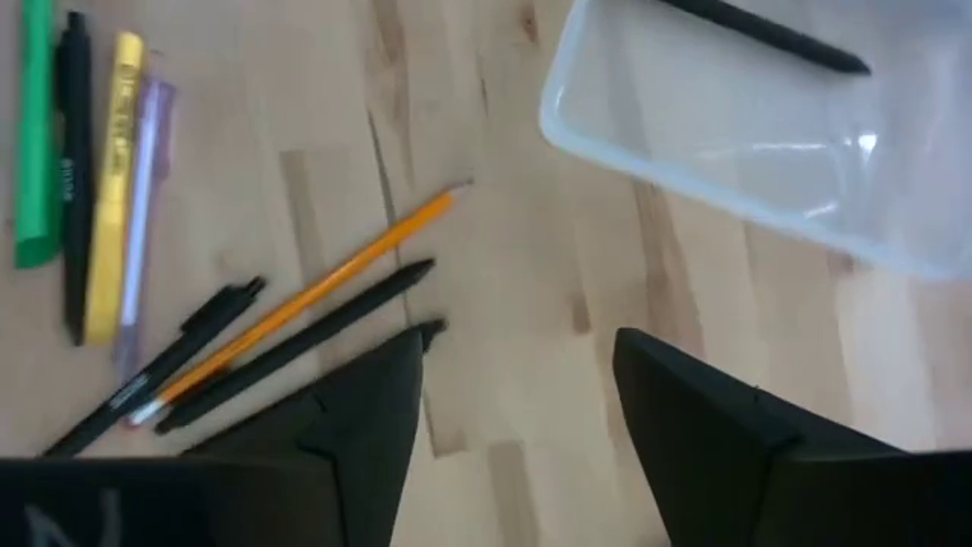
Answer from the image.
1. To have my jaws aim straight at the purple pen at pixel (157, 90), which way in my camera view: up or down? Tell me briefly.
The gripper should go up.
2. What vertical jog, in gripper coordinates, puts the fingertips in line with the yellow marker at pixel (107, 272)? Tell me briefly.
It's 0.8 in down in the gripper's frame.
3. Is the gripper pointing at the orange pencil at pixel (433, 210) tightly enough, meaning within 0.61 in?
no
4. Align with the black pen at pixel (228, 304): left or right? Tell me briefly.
Easy: left.
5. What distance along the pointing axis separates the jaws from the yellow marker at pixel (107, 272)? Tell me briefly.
I'd say 4.4 in.
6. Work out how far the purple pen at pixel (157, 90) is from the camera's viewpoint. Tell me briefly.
About 8.9 in.
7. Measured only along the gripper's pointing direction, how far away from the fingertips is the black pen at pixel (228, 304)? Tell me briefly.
Looks like 4.4 in.
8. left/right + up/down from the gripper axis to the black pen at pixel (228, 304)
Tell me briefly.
Move the gripper 5.1 in left and 1.4 in down.
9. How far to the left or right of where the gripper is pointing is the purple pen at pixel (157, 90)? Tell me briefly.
Around 6.3 in left.
